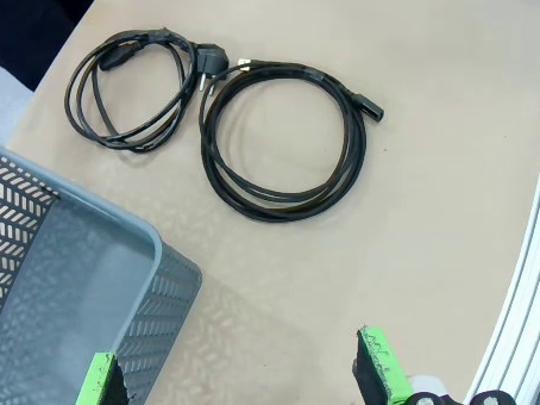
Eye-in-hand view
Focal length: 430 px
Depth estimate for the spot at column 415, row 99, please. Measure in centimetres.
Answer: 42.0 centimetres
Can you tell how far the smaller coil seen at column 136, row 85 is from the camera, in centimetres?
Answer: 47.4 centimetres
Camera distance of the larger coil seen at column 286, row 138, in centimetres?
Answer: 42.7 centimetres
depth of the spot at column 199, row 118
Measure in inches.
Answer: 17.7 inches
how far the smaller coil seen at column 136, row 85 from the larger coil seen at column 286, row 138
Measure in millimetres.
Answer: 192 millimetres
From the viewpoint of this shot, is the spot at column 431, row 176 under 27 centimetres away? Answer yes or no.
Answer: no
